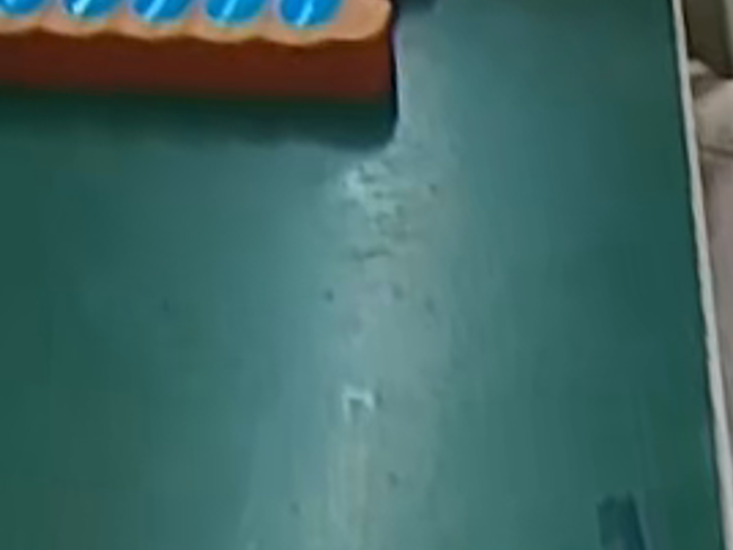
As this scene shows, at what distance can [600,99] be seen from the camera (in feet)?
1.299

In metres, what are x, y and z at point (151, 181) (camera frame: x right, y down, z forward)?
(-0.043, -0.019, 0.365)

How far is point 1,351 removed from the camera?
32.6cm

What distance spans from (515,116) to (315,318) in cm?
8.1

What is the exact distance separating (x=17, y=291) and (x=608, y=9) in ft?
0.548

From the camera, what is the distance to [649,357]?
1.012ft

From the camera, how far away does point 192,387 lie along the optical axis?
1.009 ft

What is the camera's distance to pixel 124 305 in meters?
0.328

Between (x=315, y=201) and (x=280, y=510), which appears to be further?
(x=315, y=201)

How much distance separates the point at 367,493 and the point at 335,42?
4.72 inches

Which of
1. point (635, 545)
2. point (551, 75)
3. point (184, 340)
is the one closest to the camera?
point (635, 545)

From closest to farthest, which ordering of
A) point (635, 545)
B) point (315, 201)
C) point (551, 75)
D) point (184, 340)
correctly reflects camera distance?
point (635, 545) < point (184, 340) < point (315, 201) < point (551, 75)

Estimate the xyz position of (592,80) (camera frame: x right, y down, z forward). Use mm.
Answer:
(51, -44, 404)

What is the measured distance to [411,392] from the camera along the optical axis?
11.99 inches

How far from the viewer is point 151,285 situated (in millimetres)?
330

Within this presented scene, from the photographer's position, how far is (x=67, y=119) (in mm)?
385

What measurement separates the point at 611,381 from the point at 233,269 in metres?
0.075

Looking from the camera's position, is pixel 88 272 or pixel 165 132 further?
pixel 165 132

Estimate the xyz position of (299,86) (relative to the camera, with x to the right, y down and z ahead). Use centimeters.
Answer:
(-1.4, -4.0, 37.9)

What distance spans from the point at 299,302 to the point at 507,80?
0.092 metres

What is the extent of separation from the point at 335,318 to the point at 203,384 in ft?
0.090

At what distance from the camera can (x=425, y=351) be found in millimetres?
312

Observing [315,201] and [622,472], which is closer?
[622,472]
